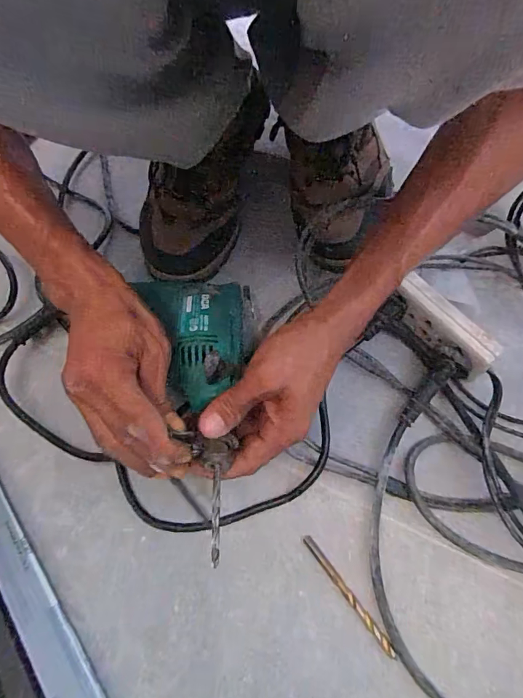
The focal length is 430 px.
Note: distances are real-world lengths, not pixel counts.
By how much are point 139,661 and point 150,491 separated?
123 millimetres

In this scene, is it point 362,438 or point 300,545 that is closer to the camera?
point 300,545

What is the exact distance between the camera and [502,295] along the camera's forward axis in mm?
422

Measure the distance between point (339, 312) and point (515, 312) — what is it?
0.229 meters

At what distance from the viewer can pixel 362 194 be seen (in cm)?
40.9

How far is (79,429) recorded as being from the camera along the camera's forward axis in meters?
0.403

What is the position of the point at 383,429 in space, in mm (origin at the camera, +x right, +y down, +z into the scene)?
(103, 69, 367)

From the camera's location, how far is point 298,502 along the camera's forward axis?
0.347 metres

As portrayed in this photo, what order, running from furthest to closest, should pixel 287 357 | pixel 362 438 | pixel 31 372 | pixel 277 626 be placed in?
pixel 31 372
pixel 362 438
pixel 277 626
pixel 287 357

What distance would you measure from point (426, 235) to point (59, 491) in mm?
344

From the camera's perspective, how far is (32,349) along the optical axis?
41.6 centimetres

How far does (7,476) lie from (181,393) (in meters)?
0.180

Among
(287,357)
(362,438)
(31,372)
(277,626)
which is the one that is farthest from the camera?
(31,372)

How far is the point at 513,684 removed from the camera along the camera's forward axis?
0.957ft

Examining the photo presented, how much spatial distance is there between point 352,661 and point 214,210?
0.387 metres

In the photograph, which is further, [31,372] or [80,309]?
[31,372]

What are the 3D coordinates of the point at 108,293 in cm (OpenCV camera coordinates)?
(-10.0, -3.6, 28.3)

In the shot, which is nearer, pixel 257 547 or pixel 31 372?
pixel 257 547

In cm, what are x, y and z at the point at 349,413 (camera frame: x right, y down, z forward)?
(7.7, 5.6, 37.8)

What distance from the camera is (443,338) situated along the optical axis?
1.176 feet

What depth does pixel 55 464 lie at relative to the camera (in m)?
0.370

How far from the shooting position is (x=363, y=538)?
0.329 meters

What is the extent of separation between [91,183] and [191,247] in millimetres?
205
